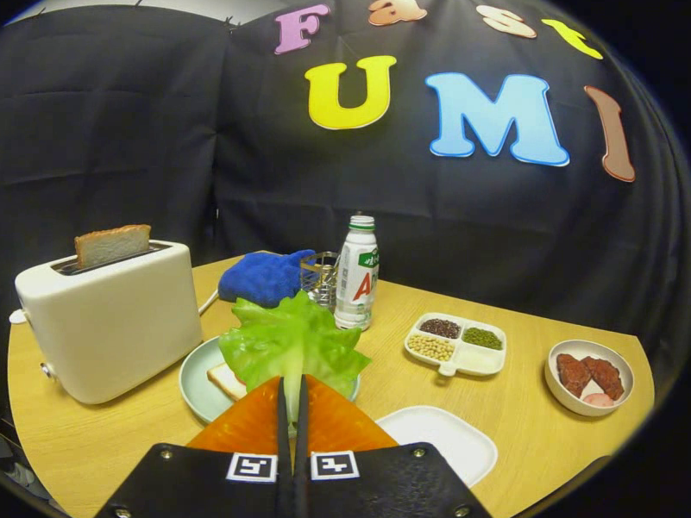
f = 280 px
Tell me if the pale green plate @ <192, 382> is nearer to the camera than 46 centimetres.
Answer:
yes
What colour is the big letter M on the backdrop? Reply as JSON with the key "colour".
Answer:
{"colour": "blue"}
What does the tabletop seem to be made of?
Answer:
Light-coloured wood
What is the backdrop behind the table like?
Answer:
A dark fabric curtain
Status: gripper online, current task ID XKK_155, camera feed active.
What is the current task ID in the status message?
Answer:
XKK_155
